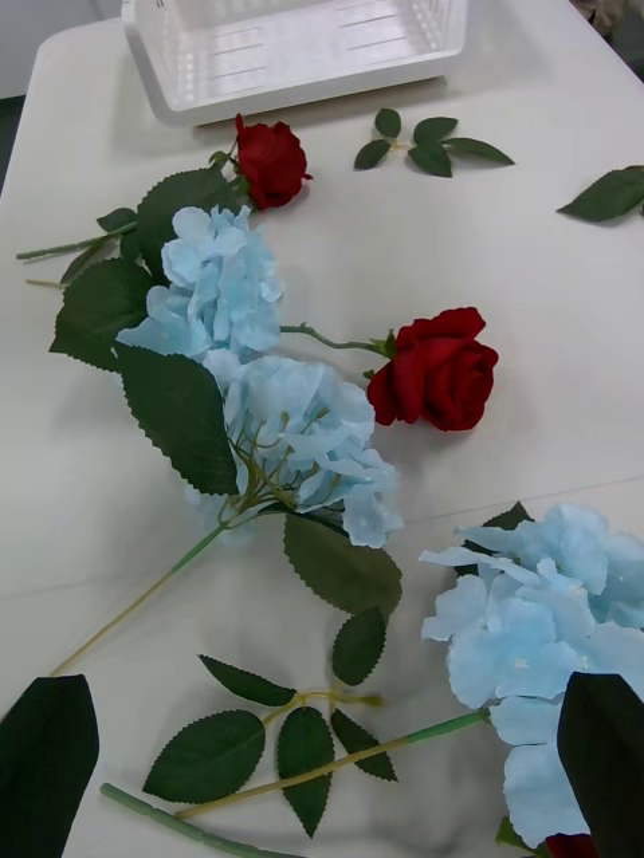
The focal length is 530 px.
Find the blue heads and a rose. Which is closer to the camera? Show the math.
Blue heads: pixel (309, 436), depth ≈ 30.1 cm
Rose: pixel (435, 369), depth ≈ 33.2 cm
Comparison: 30.1 < 33.2
Answer: blue heads
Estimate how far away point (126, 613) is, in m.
0.34
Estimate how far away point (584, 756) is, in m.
0.09
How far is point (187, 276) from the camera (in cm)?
37.8
